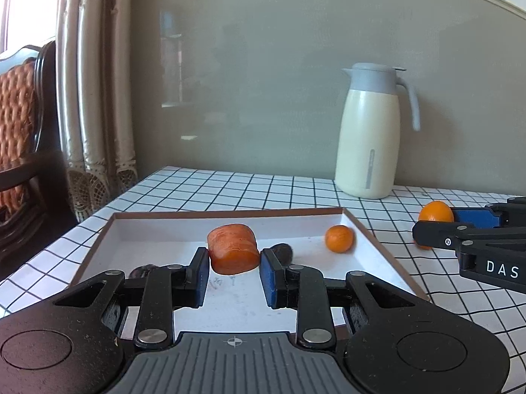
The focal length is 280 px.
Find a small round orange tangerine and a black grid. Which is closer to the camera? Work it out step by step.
Small round orange tangerine: pixel (339, 238), depth ~ 35.2 cm
Black grid: pixel (235, 187), depth ~ 60.1 cm
Compare the depths: 35.2 < 60.1
Answer: small round orange tangerine
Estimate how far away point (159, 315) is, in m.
0.070
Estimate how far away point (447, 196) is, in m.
0.544
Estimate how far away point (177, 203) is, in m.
0.524
